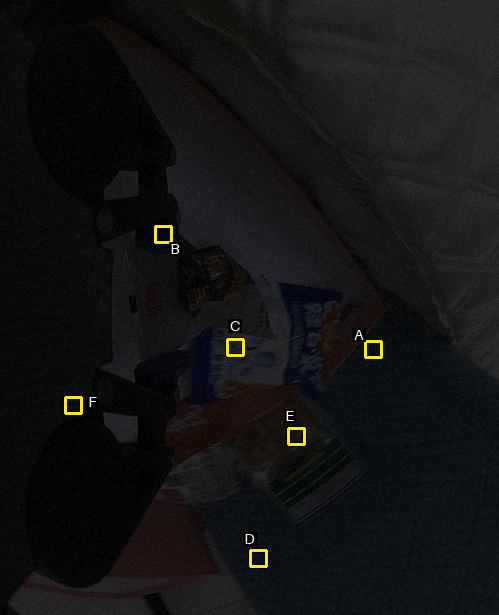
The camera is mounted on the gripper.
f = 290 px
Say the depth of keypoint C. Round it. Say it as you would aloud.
twenty-three centimetres

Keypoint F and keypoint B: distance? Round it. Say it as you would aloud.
seven centimetres

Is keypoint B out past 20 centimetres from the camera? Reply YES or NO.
NO

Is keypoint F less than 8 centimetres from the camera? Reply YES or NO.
YES

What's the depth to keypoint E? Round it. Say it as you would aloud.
twenty-eight centimetres

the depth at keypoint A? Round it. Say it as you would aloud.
twenty-eight centimetres

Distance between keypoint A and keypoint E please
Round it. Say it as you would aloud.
twelve centimetres

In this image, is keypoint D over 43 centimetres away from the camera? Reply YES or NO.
NO

